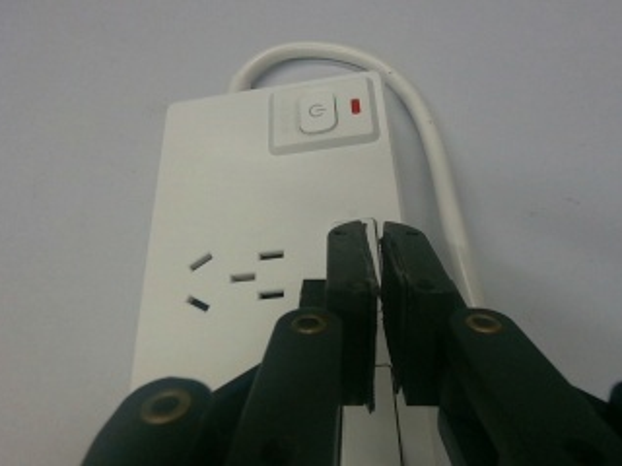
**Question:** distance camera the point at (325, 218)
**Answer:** 13.4 cm

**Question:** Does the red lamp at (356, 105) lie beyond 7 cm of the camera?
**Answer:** yes

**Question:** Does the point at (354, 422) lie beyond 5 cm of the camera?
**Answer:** yes

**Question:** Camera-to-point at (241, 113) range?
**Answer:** 15.8 cm

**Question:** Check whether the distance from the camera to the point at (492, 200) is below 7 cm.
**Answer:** no

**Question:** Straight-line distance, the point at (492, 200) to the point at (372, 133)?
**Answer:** 5.2 cm

